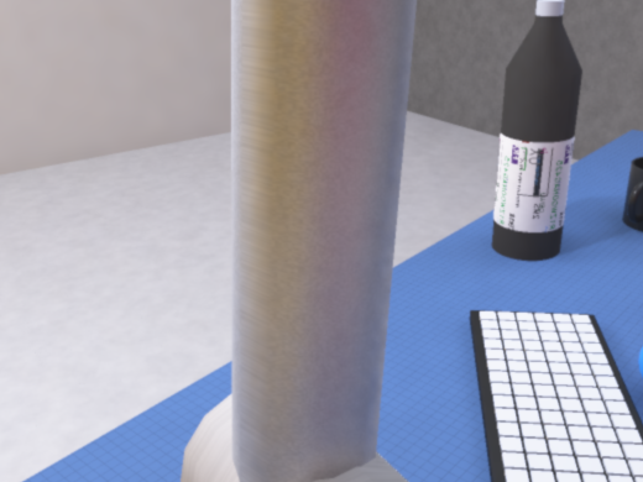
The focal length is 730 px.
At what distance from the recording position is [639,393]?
66.4cm

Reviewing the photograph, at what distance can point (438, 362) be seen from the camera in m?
0.718

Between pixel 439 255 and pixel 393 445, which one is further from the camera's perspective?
pixel 439 255

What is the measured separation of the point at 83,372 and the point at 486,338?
1593mm

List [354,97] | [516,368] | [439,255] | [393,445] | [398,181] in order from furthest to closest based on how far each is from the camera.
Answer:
[439,255] → [516,368] → [393,445] → [398,181] → [354,97]

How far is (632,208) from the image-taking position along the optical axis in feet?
3.165

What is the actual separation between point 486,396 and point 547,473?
0.350ft

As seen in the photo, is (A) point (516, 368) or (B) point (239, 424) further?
(A) point (516, 368)

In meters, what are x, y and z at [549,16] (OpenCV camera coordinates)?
(0.260, -0.256, 0.834)

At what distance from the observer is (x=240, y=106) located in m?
0.313

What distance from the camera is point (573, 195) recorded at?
1138 millimetres

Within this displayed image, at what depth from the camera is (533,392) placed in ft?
2.119

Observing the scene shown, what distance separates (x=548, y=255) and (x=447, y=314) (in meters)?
0.203

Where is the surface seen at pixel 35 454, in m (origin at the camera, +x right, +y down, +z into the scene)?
(-0.690, 0.514, 1.732)

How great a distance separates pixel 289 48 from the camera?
0.288 meters

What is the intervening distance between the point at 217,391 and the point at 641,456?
368 millimetres

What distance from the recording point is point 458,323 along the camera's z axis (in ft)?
2.585
